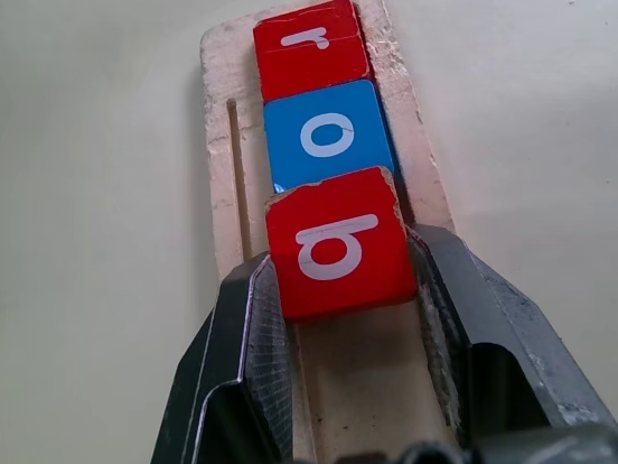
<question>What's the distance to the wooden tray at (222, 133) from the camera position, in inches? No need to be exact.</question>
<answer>5 inches.</answer>
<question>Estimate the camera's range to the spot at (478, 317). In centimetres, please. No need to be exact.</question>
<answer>6 centimetres.</answer>
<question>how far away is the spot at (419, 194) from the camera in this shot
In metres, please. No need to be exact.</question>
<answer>0.11 metres.</answer>
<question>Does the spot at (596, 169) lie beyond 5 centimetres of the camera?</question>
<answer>Yep.</answer>
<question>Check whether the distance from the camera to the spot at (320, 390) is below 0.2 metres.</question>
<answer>Yep.</answer>
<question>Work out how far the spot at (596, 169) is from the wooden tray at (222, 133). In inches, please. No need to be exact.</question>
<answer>4 inches.</answer>
